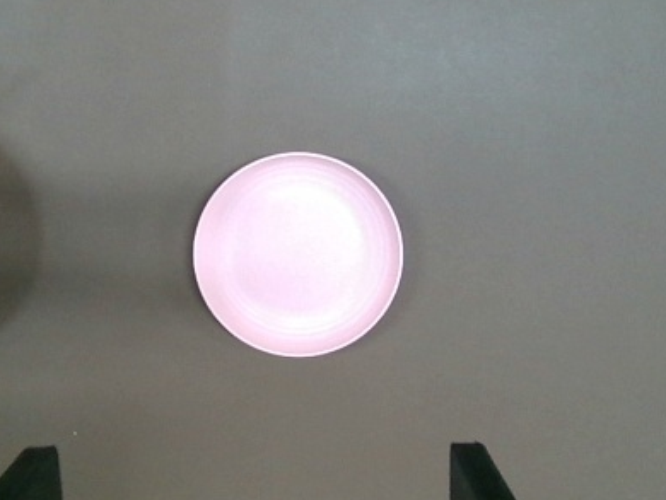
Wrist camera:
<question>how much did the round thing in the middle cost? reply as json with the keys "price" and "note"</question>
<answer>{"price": null, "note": "can't tell the price from a photo"}</answer>
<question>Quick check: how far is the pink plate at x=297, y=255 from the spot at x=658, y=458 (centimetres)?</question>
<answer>42.6 cm</answer>
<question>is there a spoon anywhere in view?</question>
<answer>no, there's no spoon in view.</answer>
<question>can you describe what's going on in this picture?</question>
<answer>a round, pale pink plate lies on a plain grey surface, with bright light washing out part of it. two dark gripper tips poke in at the bottom edge, and there's a dark shadowy patch at the left edge.</answer>
